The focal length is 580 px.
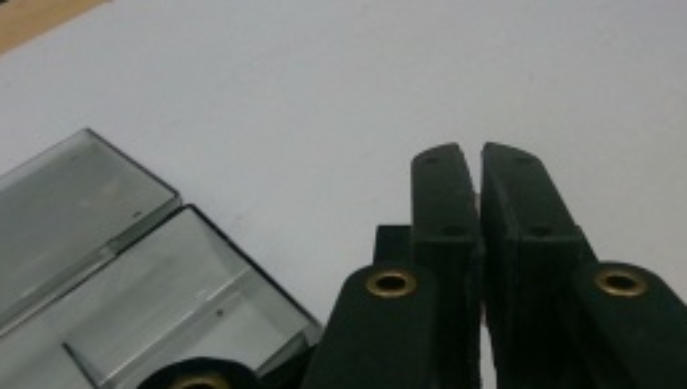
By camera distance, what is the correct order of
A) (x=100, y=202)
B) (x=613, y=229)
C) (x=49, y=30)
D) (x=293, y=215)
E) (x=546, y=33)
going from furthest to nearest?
(x=49, y=30)
(x=546, y=33)
(x=100, y=202)
(x=293, y=215)
(x=613, y=229)

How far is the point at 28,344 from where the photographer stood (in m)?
0.21

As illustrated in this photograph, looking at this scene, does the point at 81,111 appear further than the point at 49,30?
No

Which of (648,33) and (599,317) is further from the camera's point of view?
(648,33)

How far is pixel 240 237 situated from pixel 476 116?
0.431 ft

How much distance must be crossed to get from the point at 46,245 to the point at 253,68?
0.468 ft

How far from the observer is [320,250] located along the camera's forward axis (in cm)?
25.8

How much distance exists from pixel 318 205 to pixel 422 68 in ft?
0.35

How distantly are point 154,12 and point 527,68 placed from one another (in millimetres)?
245

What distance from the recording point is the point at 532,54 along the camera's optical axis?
322 mm

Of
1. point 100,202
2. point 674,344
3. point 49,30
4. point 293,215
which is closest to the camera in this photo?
point 674,344

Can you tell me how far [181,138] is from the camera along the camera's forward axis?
1.051 feet

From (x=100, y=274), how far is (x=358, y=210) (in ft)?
0.35

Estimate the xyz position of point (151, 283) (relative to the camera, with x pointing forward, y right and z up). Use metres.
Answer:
(0.231, -0.071, -0.034)

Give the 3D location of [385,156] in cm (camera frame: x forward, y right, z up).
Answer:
(28.9, 2.1, 1.8)

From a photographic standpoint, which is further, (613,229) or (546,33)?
(546,33)

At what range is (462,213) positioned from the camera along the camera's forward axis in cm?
8.9

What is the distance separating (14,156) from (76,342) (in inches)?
5.93

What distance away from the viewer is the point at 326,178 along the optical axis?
0.936ft

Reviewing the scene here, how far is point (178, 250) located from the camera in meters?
0.23

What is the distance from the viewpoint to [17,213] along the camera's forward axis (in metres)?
0.30

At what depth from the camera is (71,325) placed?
21.7cm

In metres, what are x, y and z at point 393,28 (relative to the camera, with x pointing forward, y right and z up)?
(0.357, 0.031, 0.101)
